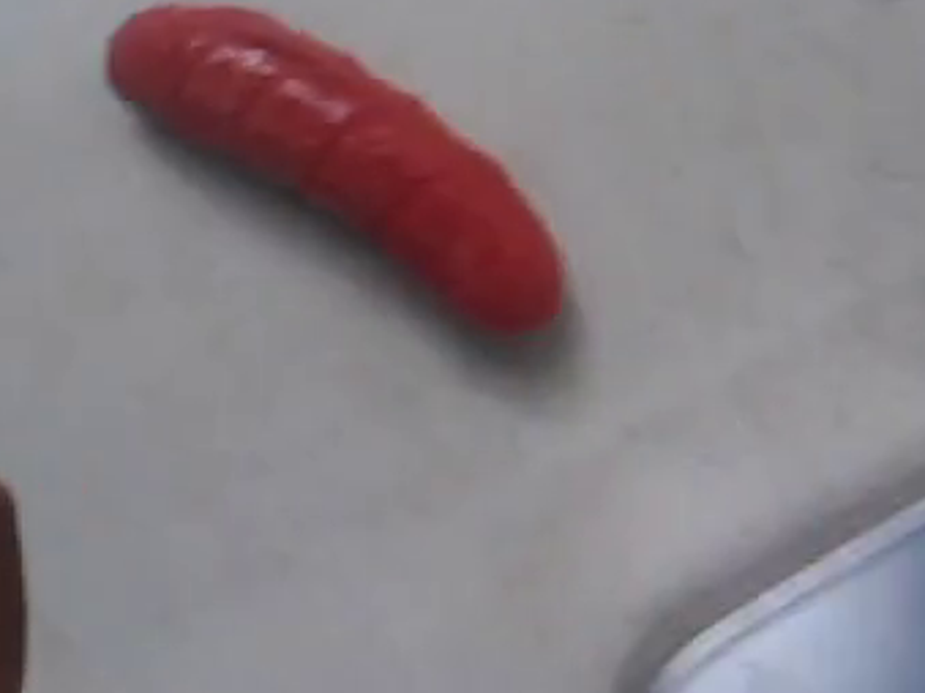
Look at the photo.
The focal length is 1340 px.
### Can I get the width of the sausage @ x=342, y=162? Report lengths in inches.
1.0 in

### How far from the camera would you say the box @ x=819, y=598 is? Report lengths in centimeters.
25.7 cm

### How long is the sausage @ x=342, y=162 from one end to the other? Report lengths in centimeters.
9.0 cm

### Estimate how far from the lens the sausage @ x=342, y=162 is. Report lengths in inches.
9.3 in

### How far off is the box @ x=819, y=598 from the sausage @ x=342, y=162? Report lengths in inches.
4.8 in

